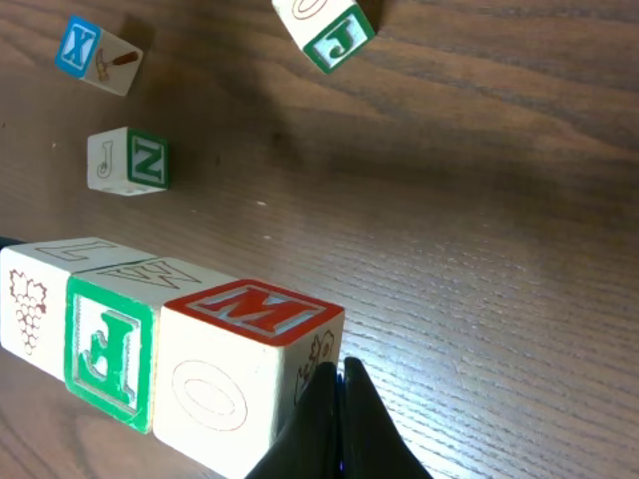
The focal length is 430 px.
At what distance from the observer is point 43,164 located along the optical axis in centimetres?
29.7

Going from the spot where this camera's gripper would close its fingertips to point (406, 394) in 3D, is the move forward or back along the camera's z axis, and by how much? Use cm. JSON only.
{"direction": "forward", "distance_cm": 9.1}

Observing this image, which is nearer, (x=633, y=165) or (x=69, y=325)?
(x=69, y=325)

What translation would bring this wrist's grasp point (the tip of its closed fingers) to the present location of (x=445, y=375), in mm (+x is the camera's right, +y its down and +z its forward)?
(51, 23, 85)

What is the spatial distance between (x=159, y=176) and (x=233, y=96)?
61 millimetres

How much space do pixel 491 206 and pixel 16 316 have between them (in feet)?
0.54

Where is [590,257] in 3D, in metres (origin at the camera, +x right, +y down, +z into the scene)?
(0.102, 0.007, 0.159)

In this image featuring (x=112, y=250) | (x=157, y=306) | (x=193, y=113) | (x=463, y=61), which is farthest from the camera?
(x=193, y=113)

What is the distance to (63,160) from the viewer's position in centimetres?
28.8

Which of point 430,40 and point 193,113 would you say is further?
point 193,113

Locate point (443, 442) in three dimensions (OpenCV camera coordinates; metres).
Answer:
(0.052, 0.085, 0.179)

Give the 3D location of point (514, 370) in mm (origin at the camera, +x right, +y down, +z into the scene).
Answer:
(77, 52, 169)

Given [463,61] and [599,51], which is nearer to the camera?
[599,51]

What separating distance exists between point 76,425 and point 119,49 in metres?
0.23

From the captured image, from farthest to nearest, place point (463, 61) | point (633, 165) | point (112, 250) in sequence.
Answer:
point (463, 61), point (633, 165), point (112, 250)

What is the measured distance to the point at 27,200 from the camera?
0.30 m

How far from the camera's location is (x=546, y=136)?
167 millimetres

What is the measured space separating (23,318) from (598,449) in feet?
0.63

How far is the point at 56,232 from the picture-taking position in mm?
288

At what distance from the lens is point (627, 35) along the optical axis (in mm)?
157

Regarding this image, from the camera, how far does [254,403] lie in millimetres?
85

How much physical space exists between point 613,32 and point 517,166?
60 mm

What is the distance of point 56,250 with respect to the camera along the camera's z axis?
122 mm

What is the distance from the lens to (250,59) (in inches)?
8.98

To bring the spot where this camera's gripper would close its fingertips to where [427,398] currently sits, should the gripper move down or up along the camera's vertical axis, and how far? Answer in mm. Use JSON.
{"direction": "down", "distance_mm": 33}

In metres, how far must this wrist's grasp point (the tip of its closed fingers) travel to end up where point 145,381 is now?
0.04

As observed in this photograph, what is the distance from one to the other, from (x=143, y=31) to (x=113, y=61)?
29mm
